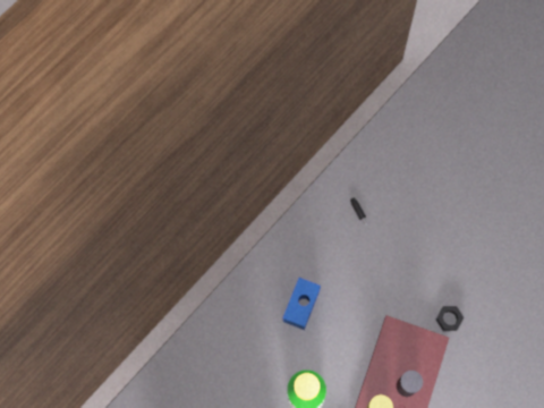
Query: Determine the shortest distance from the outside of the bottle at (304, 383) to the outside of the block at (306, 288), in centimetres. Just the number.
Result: 6.5
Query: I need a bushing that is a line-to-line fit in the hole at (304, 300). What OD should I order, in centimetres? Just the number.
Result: 1.6
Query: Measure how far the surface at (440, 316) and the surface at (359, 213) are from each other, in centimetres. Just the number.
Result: 18.4
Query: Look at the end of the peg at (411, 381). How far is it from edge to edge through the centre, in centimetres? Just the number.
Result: 2.8
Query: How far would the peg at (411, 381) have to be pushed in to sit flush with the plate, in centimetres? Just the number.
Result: 6.0
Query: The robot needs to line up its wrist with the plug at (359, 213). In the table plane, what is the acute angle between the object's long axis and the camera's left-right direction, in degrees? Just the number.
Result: 64
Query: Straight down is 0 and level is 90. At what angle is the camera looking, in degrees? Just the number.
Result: 17
